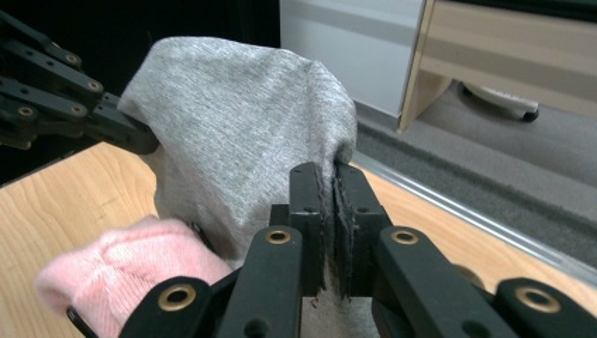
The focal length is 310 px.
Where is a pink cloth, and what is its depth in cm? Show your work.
Pixel: (100, 278)
Edges: (58, 312), (196, 236)
Span in pixels = sqrt((196 - 58)^2 + (312 - 236)^2) = 158 px
True span ≈ 7.3 cm
Depth = focal length * true span / span in pixels = 310 * 7.3 / 158 = 14.3 cm
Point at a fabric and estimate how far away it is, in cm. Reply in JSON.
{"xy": [245, 109], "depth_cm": 16.5}
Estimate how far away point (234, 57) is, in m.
0.169
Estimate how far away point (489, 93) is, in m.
1.525
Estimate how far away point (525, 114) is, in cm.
152.7
